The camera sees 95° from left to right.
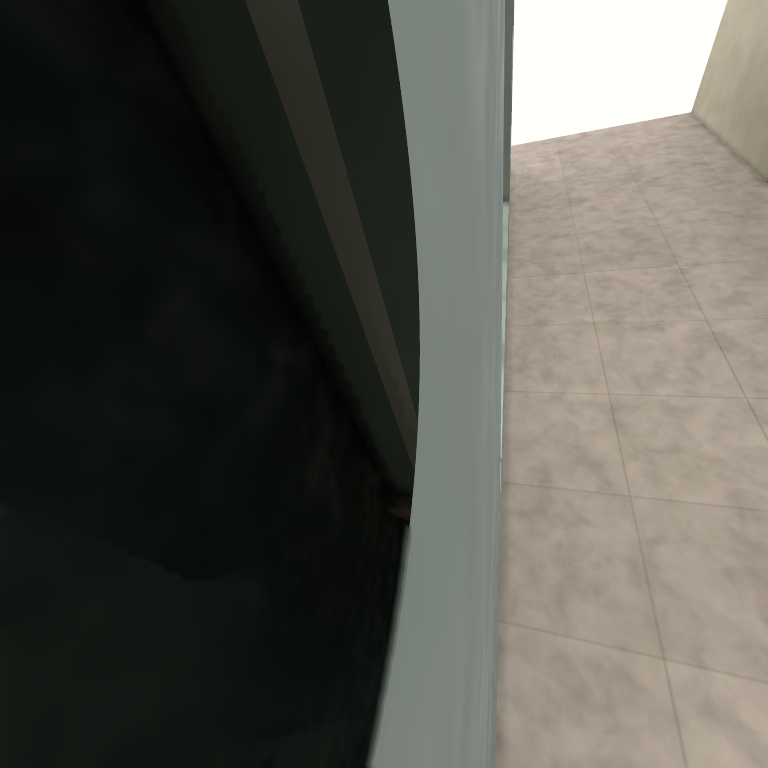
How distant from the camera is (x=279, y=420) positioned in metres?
0.338

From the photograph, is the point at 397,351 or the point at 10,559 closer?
the point at 10,559

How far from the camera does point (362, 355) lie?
1.291 ft

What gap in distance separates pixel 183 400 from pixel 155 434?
2.8cm

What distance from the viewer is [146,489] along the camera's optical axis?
0.701ft

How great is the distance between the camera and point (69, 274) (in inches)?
6.84

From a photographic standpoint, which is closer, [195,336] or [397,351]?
[195,336]

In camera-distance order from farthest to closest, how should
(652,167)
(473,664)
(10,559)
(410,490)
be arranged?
(652,167)
(410,490)
(10,559)
(473,664)

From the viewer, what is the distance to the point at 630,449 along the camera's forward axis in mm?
1735

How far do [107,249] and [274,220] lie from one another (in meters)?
0.133

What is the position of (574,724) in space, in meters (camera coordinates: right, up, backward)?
(0.638, -1.141, -1.179)

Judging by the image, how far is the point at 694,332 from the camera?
2.099 metres

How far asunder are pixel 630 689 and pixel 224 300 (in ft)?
5.706

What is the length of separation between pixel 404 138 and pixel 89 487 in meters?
0.272

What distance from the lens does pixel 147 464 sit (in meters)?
0.214

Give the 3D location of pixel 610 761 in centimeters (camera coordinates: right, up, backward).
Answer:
(71.4, -119.1, -111.0)

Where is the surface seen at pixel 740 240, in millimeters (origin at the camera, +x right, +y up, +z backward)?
(2559, 1030, -2526)

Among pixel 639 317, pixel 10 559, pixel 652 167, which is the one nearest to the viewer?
pixel 10 559

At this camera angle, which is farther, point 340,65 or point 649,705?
point 649,705

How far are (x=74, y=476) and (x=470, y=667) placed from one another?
0.207 metres

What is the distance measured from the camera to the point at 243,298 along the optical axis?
288 millimetres

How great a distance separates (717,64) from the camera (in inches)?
143.41

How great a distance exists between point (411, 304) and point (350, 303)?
0.197ft
